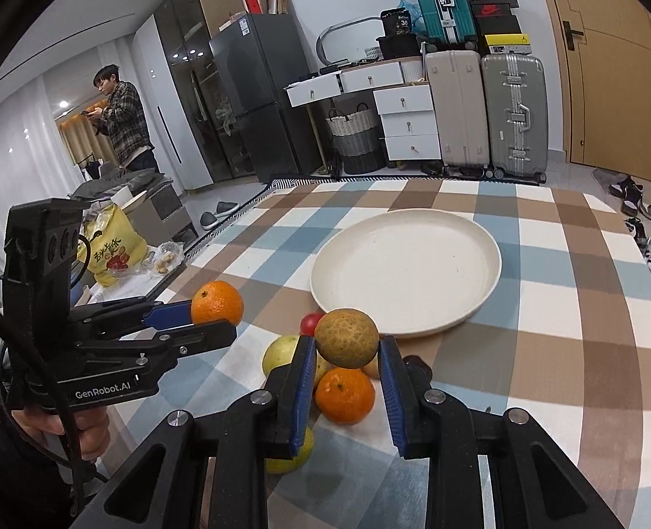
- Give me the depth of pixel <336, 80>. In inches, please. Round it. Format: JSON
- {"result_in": 78}
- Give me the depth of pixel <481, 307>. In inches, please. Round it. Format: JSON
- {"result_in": 10}
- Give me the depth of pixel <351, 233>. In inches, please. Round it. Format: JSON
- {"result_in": 15}
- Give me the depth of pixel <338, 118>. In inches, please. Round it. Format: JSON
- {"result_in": 84}
